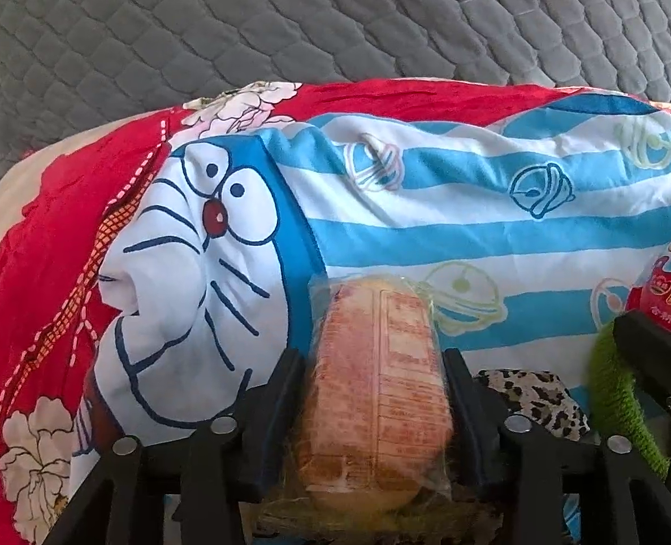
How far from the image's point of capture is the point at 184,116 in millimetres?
254

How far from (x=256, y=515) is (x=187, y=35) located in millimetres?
407

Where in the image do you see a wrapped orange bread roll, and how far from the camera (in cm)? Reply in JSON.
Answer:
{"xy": [377, 388], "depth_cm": 8.8}

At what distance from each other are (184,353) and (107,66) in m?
0.393

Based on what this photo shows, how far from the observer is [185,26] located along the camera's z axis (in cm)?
28.0

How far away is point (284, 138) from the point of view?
0.157m

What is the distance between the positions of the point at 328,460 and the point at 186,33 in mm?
402

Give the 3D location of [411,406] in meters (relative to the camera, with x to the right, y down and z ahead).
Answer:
(0.019, 0.035, 0.084)

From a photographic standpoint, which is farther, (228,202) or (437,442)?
(228,202)

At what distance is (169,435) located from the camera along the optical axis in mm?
111

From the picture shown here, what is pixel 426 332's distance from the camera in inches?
4.18

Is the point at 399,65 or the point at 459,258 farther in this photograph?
the point at 399,65

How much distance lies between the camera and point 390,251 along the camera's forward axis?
162mm

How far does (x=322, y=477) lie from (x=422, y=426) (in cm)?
2.8

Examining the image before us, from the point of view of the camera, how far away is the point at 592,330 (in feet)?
0.392

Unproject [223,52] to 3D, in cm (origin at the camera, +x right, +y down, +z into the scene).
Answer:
(-12.7, -23.2, 30.7)

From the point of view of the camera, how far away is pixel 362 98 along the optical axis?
25.0cm

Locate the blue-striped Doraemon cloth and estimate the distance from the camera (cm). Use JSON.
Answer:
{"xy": [437, 196], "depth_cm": 15.9}

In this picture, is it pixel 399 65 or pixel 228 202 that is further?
pixel 399 65
